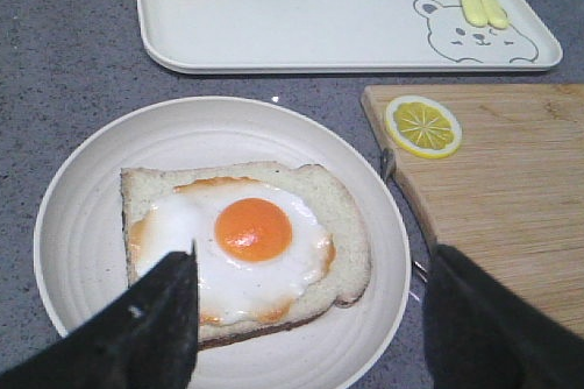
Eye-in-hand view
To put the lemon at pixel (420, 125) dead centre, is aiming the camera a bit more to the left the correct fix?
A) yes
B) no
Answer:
B)
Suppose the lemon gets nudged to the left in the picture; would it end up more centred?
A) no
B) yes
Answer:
B)
